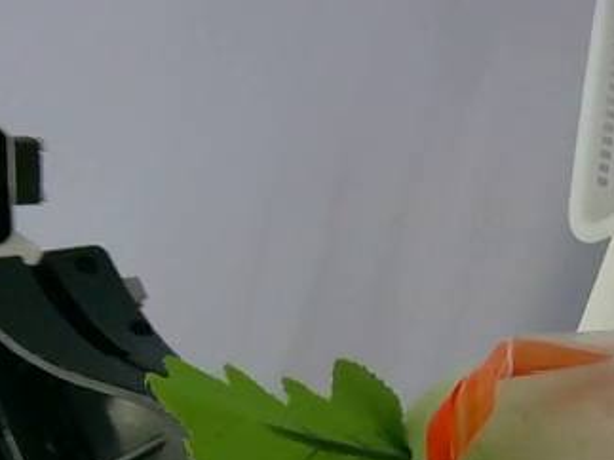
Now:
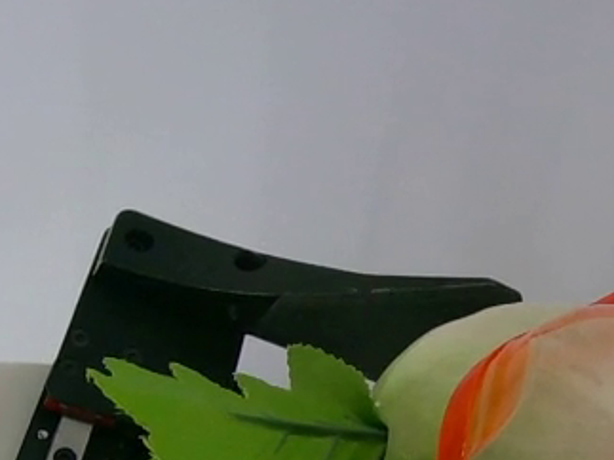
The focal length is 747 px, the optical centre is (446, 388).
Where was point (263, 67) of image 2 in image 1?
[155, 139]
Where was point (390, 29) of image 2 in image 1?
[283, 110]
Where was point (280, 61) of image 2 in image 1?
[173, 135]
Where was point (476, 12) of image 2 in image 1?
[364, 99]
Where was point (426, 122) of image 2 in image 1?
[317, 198]
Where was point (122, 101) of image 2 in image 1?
hidden
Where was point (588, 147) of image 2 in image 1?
[468, 225]
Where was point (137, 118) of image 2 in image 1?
hidden
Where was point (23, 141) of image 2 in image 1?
out of view
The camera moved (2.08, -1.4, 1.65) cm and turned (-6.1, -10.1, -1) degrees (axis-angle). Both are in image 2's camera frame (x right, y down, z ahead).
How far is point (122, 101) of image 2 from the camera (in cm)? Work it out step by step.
Match in image 1: hidden, so can't triangulate
Depth ~ 57.8 cm
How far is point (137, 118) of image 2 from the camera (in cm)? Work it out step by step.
Match in image 1: hidden, so can't triangulate
Depth ~ 58.4 cm
